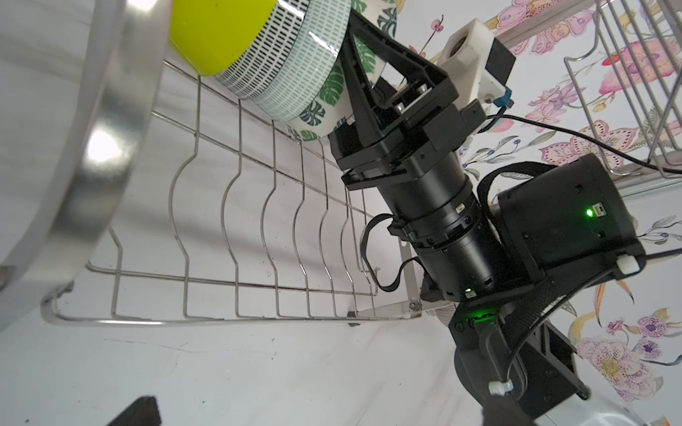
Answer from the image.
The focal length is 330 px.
How far into the scene is the spot at <438, 113>, counting from the camera? Report lengths in inches. Roughly is fine. Use a full sentence.
Answer:
Judging by eye, the spot at <438, 113> is 8 inches from the camera.
The spot at <281, 320> — depth? Report lengths in inches. Roughly is fine. Use a full sentence.
Answer:
In this image, the depth of the spot at <281, 320> is roughly 11 inches.
How far back from the lens is the spot at <643, 360>? Report lengths in inches. Roughly is fine. Tell me briefly.
Answer:
The spot at <643, 360> sits 25 inches from the camera.
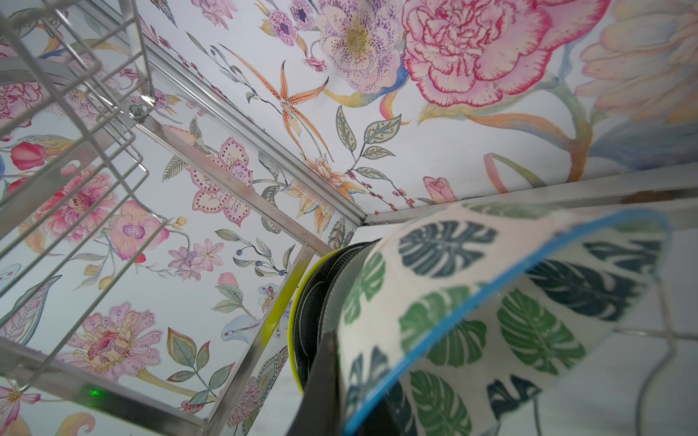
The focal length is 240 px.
How far into the scene is the spot at <394, 109>, counting from the camera? Report lengths in inches. Roughly is fine. Use a full sentence.
Answer:
Judging by eye, the spot at <394, 109> is 12 inches from the camera.
The spot at <504, 179> — depth? Report lengths in inches. Roughly is fine. Use a full sentence.
Answer:
In this image, the depth of the spot at <504, 179> is roughly 12 inches.
How far back from the lens is the spot at <367, 138>? Report lengths in inches. Roughly is fine. Tell me briefly.
Answer:
The spot at <367, 138> sits 15 inches from the camera.
